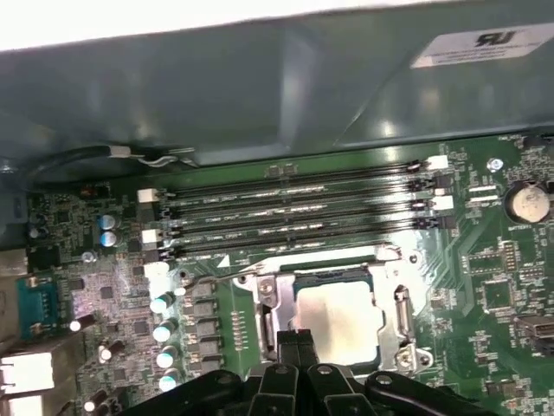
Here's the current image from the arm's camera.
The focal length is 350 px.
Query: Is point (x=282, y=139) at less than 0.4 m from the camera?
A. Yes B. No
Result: A
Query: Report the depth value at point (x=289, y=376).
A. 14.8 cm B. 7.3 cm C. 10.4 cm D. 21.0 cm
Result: C
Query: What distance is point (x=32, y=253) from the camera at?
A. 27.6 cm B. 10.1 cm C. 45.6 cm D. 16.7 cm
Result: D
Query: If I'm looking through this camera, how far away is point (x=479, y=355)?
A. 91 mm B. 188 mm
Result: B
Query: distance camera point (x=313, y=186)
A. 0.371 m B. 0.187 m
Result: B
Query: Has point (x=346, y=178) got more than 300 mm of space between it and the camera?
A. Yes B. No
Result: B
